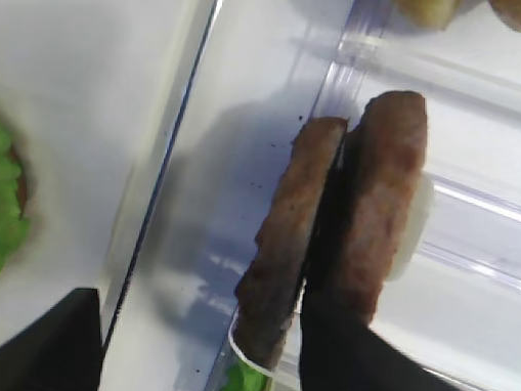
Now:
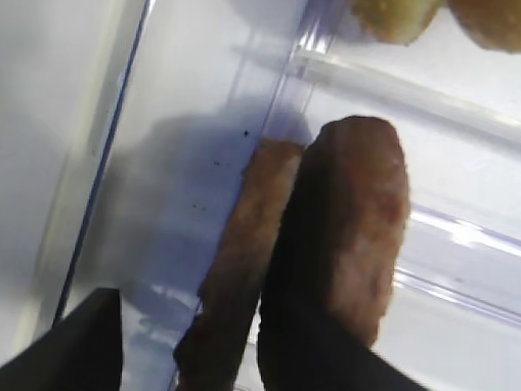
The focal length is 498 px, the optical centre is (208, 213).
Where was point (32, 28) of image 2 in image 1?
[118, 26]
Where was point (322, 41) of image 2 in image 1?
[373, 33]
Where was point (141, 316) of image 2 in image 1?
[201, 283]
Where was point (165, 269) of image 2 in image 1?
[223, 241]
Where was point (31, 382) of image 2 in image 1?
on the gripper
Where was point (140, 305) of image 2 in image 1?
[201, 273]
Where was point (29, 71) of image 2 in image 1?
[114, 63]
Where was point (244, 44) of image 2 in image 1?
[301, 37]
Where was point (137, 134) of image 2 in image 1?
[203, 118]
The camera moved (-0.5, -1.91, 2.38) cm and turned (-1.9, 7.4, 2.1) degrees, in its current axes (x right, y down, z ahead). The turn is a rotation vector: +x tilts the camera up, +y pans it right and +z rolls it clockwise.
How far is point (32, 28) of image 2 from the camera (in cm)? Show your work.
Same point in image 1: (118, 26)
Lens distortion: small
Corrected for the turn = (118, 26) rotated by (1.9, -7.4, -2.1) degrees = (40, 5)
Disparity in y = 5 - 28 = -23 px
Pixels from centre = 5 - 213 = -208 px
Depth = (focal length * move down - pixels from centre * move ahead) / disparity = (498 * (-1.91) - (-208) * 2.38) / (-23) = (-951.18 - (-495.04)) / (-23) = -456.14 / (-23) = 19.8 cm
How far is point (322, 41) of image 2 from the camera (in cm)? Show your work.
Same point in image 1: (373, 33)
Lens distortion: small
Corrected for the turn = (373, 33) rotated by (1.9, -7.4, -2.1) degrees = (299, 16)
Disparity in y = 16 - 41 = -25 px
Pixels from centre = 16 - 213 = -197 px
Depth = (focal length * move down - pixels from centre * move ahead) / disparity = (498 * (-1.91) - (-197) * 2.38) / (-25) = (-951.18 - (-468.86)) / (-25) = -482.32 / (-25) = 19.3 cm
